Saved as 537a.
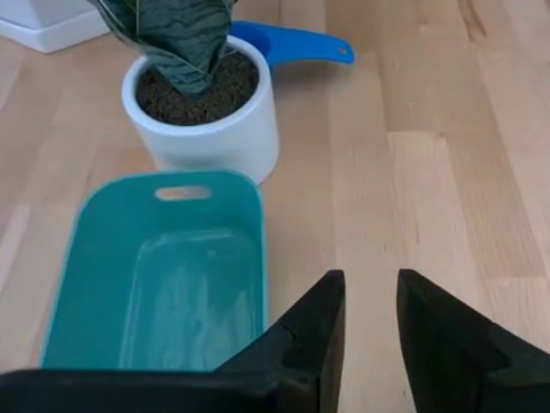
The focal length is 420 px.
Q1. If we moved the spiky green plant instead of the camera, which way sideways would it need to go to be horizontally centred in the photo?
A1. Right.

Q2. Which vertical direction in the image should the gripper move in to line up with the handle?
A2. Up.

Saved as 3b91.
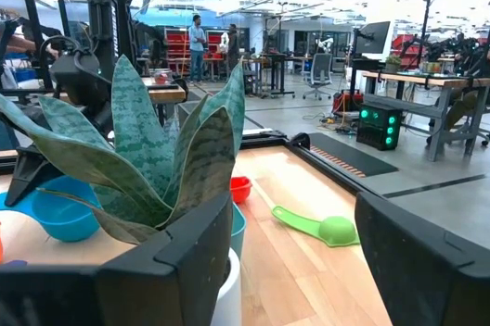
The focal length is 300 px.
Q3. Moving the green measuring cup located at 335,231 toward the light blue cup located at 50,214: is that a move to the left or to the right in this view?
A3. Left.

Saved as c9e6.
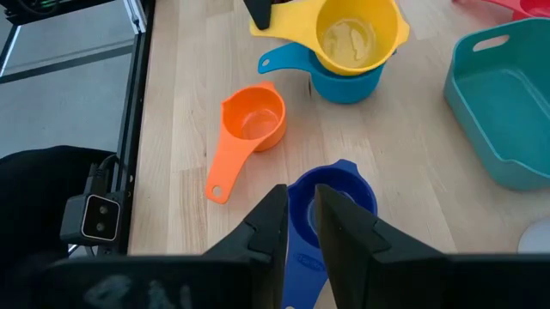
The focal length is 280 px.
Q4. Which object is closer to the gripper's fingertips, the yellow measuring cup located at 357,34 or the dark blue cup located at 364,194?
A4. The dark blue cup.

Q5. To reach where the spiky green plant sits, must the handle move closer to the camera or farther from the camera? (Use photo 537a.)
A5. Closer.

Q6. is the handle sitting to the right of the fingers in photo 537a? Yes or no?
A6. No.

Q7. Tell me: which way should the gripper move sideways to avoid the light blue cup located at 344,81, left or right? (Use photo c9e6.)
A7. Left.

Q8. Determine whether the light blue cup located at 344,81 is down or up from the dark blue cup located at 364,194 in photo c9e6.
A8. Up.

